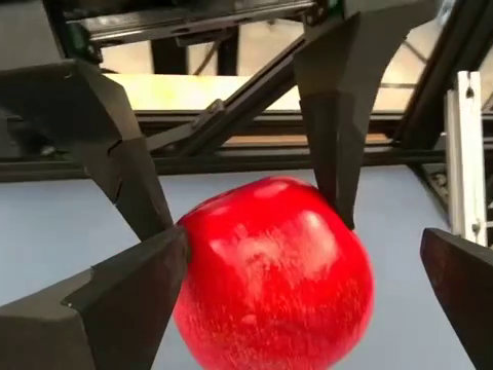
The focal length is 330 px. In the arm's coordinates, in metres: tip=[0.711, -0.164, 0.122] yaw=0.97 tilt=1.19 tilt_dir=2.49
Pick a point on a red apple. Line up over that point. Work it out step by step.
Red apple: pixel (273, 309)
Spot straight below the gripper: (303, 246)
Gap right in the picture ≈ -0.009 m
Gap up in the picture ≈ -0.022 m
Picture right, in the arm's axes = (cos(yaw), sin(yaw)) = (cos(0.97), sin(0.97)) = (0.565, 0.825)
Picture up, in the arm's axes = (-sin(yaw), cos(yaw)) = (-0.825, 0.565)
Move = gap right × picture right + gap up × picture up = -0.009 × (0.565, 0.825) + (-0.022) × (-0.825, 0.565) = (0.013, -0.020) m
New position = tip + move = (0.711, -0.164) + (0.013, -0.020) = (0.724, -0.184) m
Distance to move = √(0.013² + (-0.020)²) = 0.024 m
Lined up before moving (within 0.02 m)? 0.024 ≥ 0.02, so no
